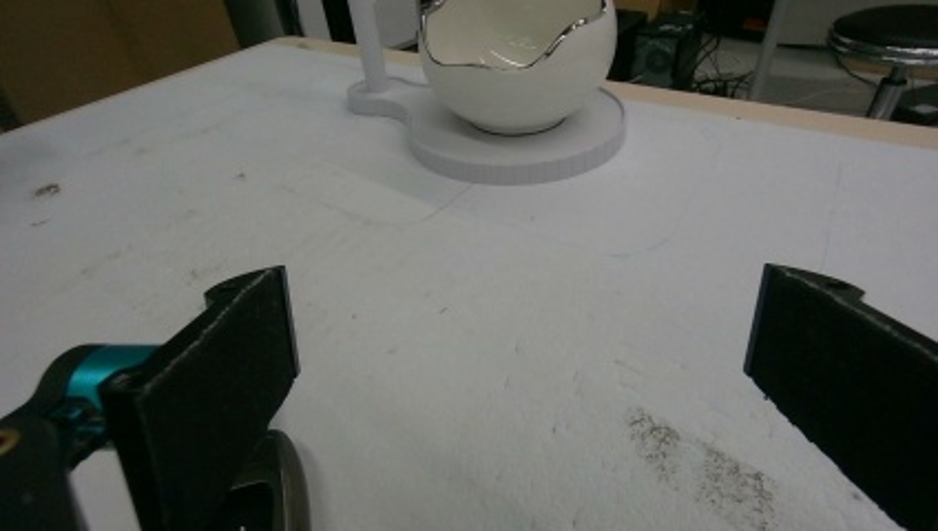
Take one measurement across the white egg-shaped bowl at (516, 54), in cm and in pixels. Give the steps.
Real size ≈ 12.2 cm
Edges: (423, 67), (609, 67)
Apparent size = 609 - 423 = 186 px
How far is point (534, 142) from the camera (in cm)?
33.5
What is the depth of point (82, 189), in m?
0.370
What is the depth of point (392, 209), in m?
0.310
